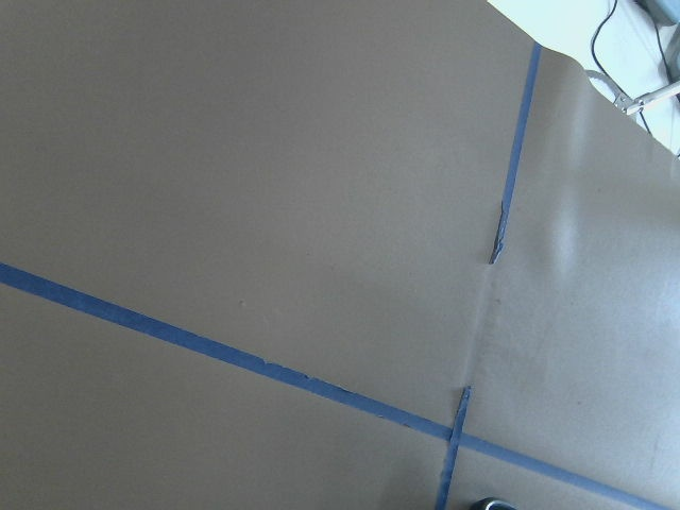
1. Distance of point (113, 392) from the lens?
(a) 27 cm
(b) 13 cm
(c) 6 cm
(a) 27 cm
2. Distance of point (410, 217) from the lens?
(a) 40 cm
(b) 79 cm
(a) 40 cm
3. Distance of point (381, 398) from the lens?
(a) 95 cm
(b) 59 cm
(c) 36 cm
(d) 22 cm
(c) 36 cm
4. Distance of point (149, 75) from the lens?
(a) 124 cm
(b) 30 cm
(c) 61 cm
(b) 30 cm
